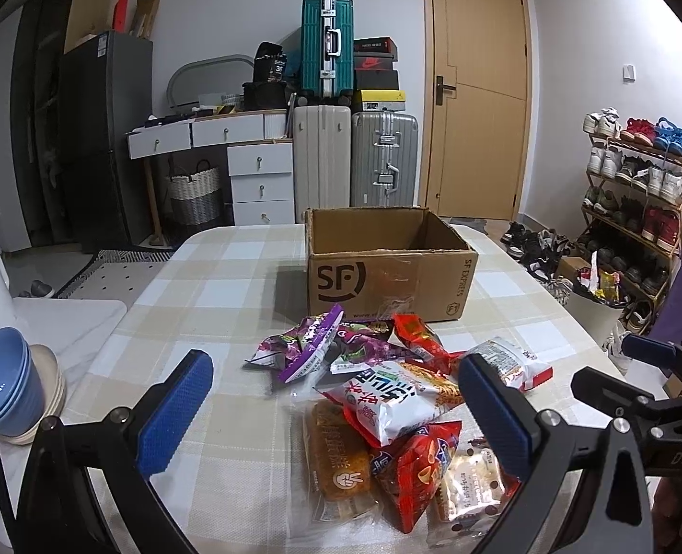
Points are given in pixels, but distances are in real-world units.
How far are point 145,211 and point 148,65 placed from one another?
123.5cm

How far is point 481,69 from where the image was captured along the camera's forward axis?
1.70 metres

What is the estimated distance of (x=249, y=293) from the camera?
1.545 feet

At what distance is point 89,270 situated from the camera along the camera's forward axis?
1.57m

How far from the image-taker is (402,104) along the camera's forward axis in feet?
4.89

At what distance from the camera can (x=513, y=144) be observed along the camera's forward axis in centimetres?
205.6

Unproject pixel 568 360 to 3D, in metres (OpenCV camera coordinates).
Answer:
(0.319, 0.120, 0.309)

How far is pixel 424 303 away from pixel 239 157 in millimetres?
1541

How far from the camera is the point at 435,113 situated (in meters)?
1.90

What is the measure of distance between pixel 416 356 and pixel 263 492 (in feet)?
0.70

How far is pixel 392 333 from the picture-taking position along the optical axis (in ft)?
1.18

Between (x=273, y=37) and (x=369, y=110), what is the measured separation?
107.3 centimetres

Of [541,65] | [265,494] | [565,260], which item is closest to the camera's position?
[265,494]

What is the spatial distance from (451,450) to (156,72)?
2813 millimetres

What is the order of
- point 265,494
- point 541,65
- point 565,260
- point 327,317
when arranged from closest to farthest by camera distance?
point 265,494
point 327,317
point 565,260
point 541,65

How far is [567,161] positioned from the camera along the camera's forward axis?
1.69 meters

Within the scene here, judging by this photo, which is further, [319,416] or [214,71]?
[214,71]

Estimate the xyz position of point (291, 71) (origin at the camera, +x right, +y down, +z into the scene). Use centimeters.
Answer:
(-29.1, -122.0, 142.1)

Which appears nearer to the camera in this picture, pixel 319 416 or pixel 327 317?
pixel 319 416

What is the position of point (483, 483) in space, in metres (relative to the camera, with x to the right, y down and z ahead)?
(0.115, 0.167, 0.171)

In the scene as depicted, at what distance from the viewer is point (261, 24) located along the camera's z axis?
1.53m

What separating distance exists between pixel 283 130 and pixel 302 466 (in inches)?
64.84

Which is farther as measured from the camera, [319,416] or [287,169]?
[287,169]
